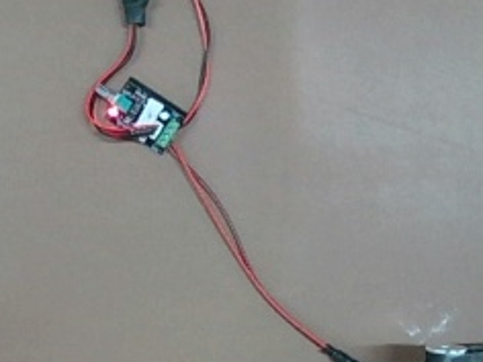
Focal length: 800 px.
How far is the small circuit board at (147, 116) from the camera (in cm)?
57.5
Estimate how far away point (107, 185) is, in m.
0.580
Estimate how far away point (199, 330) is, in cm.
59.7
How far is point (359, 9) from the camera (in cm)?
57.0
